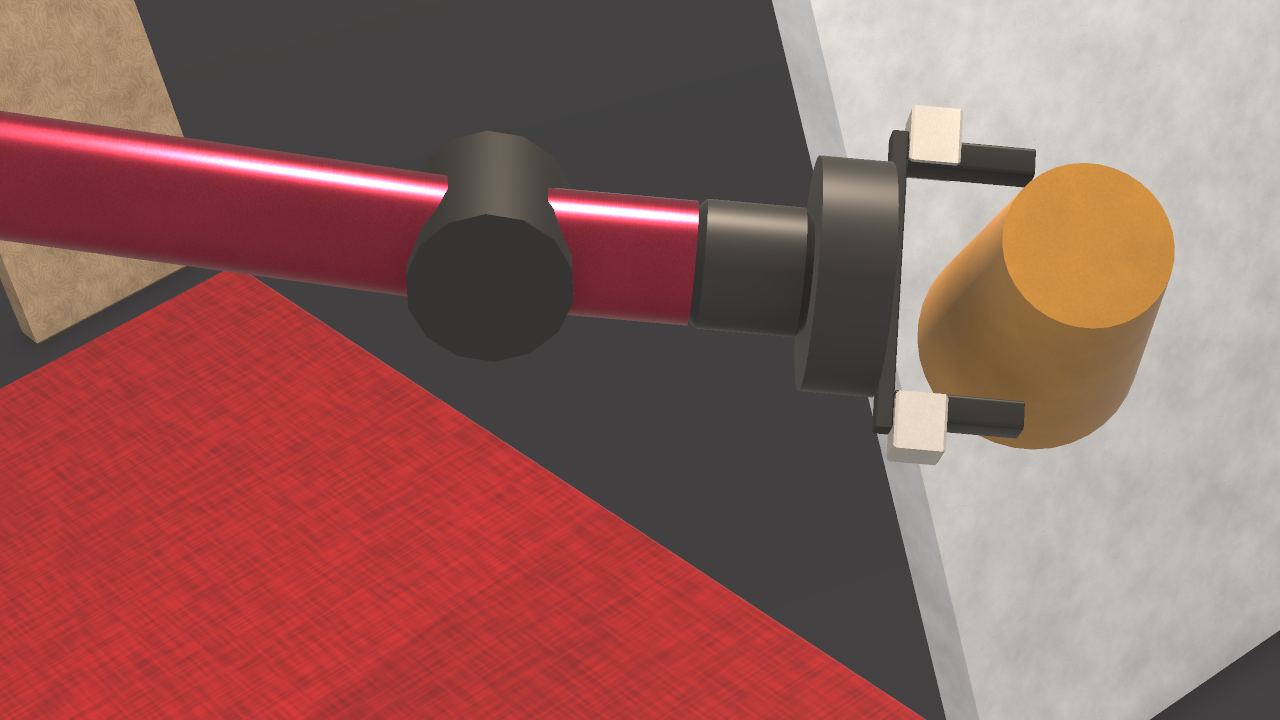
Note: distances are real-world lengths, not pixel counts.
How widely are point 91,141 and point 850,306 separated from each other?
258 mm

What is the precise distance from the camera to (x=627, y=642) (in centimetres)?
150.7

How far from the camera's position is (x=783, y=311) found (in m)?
1.014

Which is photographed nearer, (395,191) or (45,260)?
(395,191)

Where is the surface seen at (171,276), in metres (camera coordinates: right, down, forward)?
(-0.624, -0.111, 3.972)

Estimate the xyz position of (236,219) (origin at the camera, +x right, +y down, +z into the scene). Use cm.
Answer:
(-13.4, -4.7, 99.4)

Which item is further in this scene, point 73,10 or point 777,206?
point 73,10

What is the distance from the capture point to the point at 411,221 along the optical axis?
100.3 cm

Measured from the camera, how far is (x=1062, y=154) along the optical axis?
8.017 feet

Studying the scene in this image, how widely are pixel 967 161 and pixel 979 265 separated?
49mm

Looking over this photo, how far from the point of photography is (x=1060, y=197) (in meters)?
0.984

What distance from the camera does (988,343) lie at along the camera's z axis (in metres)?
1.017

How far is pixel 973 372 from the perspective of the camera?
1.041m

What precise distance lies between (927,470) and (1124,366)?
1.455 m

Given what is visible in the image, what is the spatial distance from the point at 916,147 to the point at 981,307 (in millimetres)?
65

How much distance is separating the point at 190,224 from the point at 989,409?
10.87 inches

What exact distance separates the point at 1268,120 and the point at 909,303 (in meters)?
0.396

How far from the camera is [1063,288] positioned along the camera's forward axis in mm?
975

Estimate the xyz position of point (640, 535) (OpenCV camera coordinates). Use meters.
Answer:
(0.000, 0.093, 1.585)

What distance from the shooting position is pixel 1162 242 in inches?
38.62
